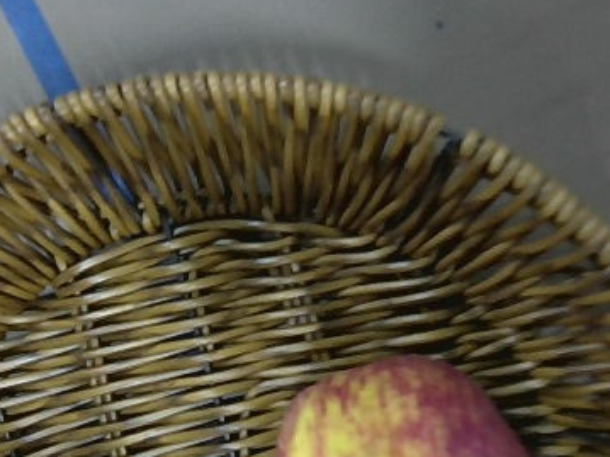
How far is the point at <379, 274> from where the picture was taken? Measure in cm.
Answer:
Estimated at 22.6 centimeters.
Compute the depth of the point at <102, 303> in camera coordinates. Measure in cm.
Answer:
About 23.3 centimeters.
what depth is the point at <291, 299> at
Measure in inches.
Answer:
Close to 9.1 inches.
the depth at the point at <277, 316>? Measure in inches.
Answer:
Somewhere near 9.1 inches.
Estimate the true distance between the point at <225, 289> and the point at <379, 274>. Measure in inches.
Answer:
1.8 inches
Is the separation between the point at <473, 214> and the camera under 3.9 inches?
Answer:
Nope
